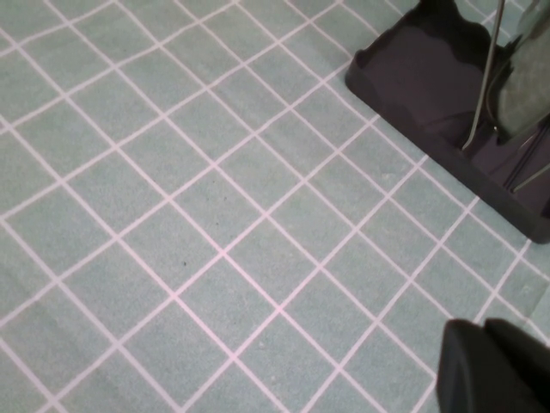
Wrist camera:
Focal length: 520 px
Report the depth value at the rack at pixel (x=430, y=86).
A. 822 millimetres
B. 427 millimetres
C. 1583 millimetres
Answer: B
Tell me how far into the scene the lid at pixel (x=526, y=86) sits, measured from the camera.
A. 134 millimetres
B. 91 millimetres
C. 292 millimetres
D. 198 millimetres
Answer: C
how far is the lid at pixel (x=526, y=86) from the rack at pixel (x=430, y=86) in real life
A. 141 millimetres
B. 95 millimetres
C. 64 millimetres
D. 43 millimetres
Answer: A
Estimate how far pixel (x=231, y=315) lies from pixel (x=423, y=381) in the physical scene.
A. 67 millimetres
B. 218 millimetres
C. 121 millimetres
D. 37 millimetres
Answer: C
What's the camera's distance to pixel (x=18, y=212)?
A. 135 millimetres
B. 295 millimetres
C. 62 millimetres
D. 29 millimetres
Answer: B
